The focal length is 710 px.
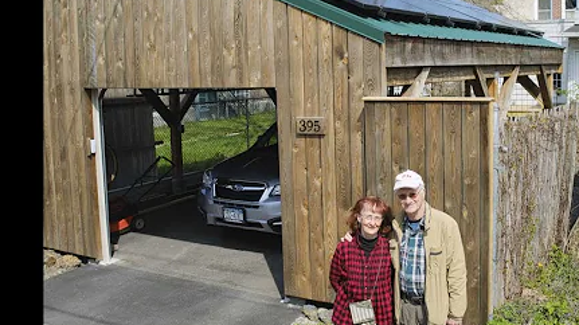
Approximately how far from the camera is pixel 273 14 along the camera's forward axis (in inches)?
282

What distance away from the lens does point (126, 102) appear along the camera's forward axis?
14933 mm

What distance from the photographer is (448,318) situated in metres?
4.78

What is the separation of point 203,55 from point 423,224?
4028 millimetres

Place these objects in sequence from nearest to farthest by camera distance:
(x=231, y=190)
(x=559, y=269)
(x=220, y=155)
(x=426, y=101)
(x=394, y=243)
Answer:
(x=394, y=243), (x=426, y=101), (x=559, y=269), (x=231, y=190), (x=220, y=155)

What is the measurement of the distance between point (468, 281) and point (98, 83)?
524 centimetres

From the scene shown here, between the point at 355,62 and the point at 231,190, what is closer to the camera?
the point at 355,62

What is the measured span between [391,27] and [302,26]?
0.88m

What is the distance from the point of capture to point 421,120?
640 centimetres

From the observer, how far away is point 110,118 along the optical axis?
583 inches

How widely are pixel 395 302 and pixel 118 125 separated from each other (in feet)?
36.6

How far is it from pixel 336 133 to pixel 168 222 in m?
5.90

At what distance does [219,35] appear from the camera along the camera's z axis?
25.2ft

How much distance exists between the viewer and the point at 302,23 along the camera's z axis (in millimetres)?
6937

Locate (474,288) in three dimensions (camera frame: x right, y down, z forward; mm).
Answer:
(1665, 1128, 6347)

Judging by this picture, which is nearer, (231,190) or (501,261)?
(501,261)

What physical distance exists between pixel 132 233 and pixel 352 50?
600 centimetres

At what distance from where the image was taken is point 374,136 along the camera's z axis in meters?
6.65

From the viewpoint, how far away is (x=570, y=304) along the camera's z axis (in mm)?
6897

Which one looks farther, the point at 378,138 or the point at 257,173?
the point at 257,173

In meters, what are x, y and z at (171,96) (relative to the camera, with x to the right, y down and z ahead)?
(-2.28, -1.28, 13.69)

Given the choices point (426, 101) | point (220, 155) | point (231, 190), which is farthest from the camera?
point (220, 155)

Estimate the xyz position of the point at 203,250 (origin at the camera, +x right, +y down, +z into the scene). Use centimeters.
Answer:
(-121, 124, 1007)
